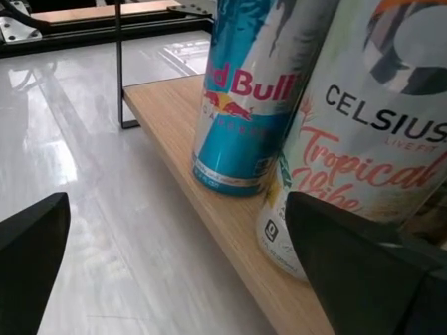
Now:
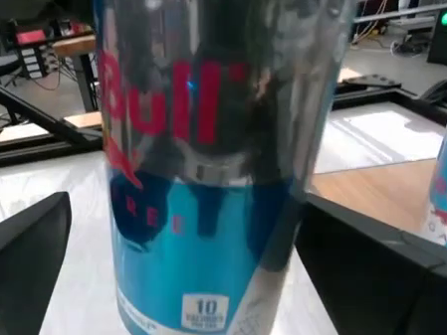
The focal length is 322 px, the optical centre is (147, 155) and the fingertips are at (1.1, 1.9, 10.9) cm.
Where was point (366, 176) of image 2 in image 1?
[172, 86]
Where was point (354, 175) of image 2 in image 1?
[163, 85]
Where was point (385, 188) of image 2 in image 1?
[186, 95]
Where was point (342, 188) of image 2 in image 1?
[152, 97]
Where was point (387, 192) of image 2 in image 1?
[187, 98]
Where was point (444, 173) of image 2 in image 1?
[211, 56]
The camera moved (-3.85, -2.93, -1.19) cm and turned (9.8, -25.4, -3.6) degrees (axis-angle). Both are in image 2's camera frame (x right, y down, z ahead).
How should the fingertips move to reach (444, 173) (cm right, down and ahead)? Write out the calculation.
Same point in image 1: (211, 56)
Lens distortion: small
Without the rotation = (211, 56) rotated by (-9.8, 25.4, 3.6) degrees = (386, 110)
Disparity in y = 110 - 173 = -63 px
Pixels from centre = 110 - 155 = -45 px
Depth = (focal length * move down - pixels from centre * move ahead) / disparity = (322 * (-2.93) - (-45) * (-1.19)) / (-63) = (-943.46 - 53.55) / (-63) = -997.01 / (-63) = 15.8 cm
Right of the camera: about 14.8 cm
Down from the camera: about 0.9 cm
Offset = (right, down, depth) - fingertips = (14.8, 0.9, 15.8) - (1.1, 1.9, 10.9) = (13.7, -1.0, 4.9) cm
Is that point where the fingertips would close? no
